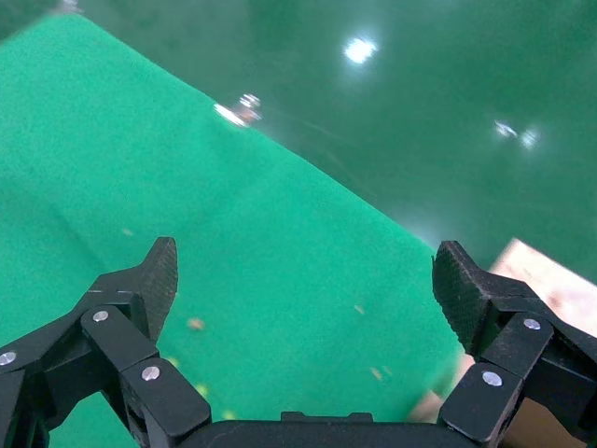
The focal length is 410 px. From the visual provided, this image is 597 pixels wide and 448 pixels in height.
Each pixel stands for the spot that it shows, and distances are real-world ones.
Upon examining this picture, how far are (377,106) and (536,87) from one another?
0.232 m

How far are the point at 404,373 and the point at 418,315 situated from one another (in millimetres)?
70

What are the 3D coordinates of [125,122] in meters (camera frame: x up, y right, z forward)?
(0.197, -0.337, 0.778)

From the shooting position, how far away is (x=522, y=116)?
59.9cm

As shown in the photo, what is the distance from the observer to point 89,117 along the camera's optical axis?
2.634ft

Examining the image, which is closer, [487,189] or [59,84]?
[487,189]

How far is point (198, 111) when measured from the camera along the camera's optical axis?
754 mm

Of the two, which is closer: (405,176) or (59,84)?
(405,176)

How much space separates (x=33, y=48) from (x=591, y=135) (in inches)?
45.31

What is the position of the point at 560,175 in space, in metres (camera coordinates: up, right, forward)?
(0.065, 0.345, 0.549)

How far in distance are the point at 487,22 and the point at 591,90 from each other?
201 millimetres

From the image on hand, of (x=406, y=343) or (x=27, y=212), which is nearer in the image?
(x=406, y=343)

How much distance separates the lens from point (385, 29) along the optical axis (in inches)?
28.83

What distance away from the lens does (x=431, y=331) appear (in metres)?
0.484

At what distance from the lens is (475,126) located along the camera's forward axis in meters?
0.606

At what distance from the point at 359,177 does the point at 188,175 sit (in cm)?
28.4

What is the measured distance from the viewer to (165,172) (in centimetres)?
69.3

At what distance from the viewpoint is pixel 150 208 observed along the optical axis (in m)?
0.661

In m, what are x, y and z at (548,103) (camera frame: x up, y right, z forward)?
(0.175, 0.361, 0.601)

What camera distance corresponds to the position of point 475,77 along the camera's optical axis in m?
0.646

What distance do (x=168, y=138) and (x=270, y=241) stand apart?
0.308 m
